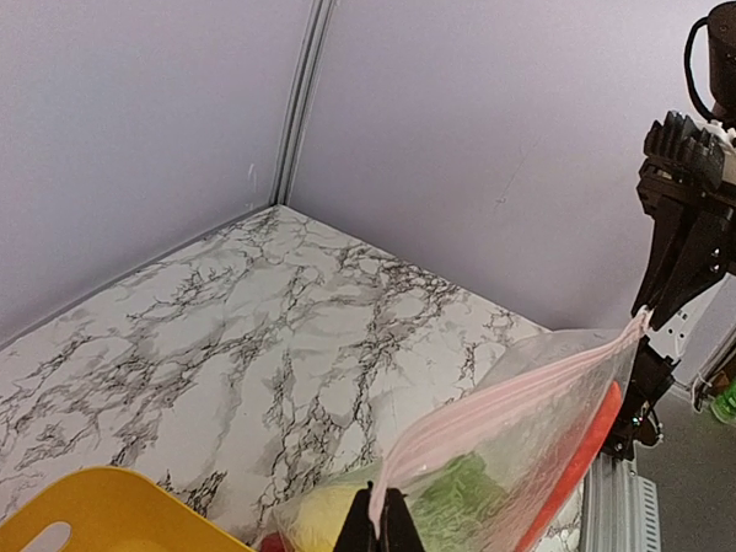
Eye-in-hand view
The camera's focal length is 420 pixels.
Estimate the true distance between point <471, 385> and point <375, 215>. Tell me briefly.
=> Best guess: 422 mm.
Along the viewing direction, how far away is point <342, 327>? Tell me briefly.
=> About 595 mm.
For this image, determine the depth of point <471, 385>. Tell me briefly.
=> 560 mm.
the depth at point <375, 215>? Tell me briefly.
=> Its depth is about 849 mm.
At what distance from the camera does point <648, 185> appear? Tell me briefly.
=> Roughly 228 mm from the viewpoint.
